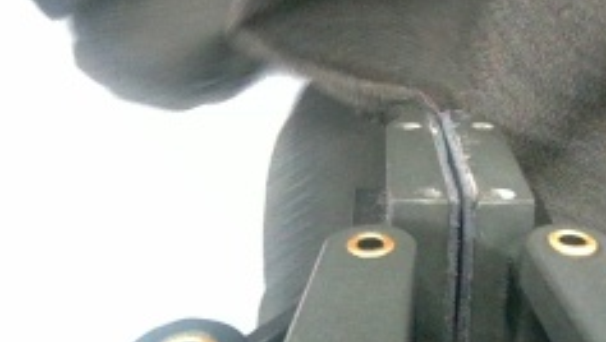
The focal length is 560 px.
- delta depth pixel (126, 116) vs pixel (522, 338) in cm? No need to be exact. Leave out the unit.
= 10
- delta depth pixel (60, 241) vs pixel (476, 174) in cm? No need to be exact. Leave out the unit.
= 8
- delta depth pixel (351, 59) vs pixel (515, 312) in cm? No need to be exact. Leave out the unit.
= 6
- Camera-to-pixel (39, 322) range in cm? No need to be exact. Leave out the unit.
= 16
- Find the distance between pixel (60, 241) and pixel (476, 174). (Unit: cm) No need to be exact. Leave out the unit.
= 12
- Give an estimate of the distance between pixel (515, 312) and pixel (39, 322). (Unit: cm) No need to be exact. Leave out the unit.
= 13
